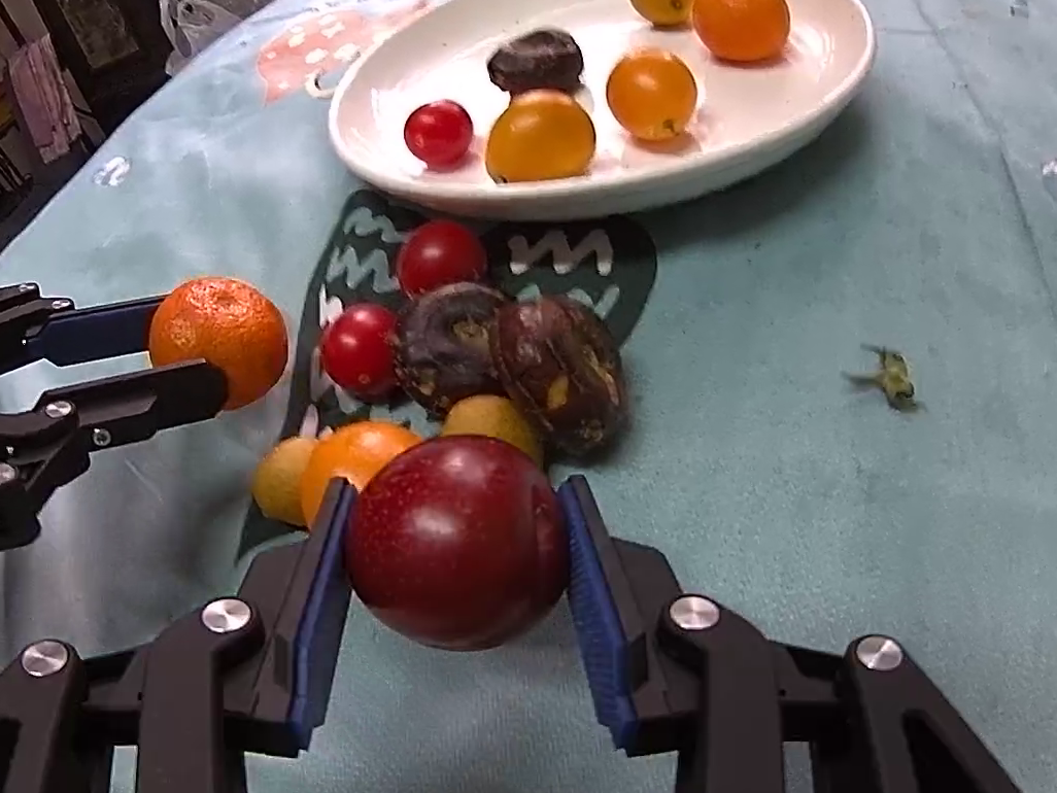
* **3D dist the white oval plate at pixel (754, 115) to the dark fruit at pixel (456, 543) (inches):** 8.4
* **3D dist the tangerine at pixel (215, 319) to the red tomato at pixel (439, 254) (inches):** 3.0
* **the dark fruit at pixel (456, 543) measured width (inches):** 1.5
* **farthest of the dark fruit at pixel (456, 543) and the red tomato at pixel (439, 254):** red tomato
